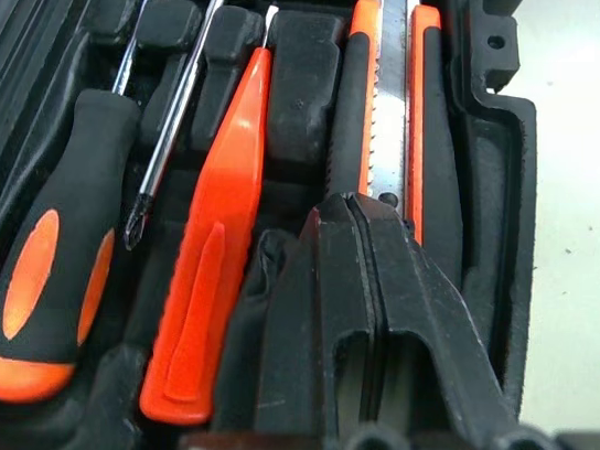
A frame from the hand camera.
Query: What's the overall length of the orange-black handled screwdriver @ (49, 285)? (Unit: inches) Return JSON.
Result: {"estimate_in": 4.2}
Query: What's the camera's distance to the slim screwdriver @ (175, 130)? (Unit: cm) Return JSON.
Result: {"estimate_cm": 12.6}
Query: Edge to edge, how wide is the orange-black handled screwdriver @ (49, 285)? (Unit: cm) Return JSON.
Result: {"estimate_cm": 2.2}
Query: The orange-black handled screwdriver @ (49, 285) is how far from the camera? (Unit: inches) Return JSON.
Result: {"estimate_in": 4.1}
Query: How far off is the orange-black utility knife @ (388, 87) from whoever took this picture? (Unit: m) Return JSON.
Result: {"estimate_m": 0.126}
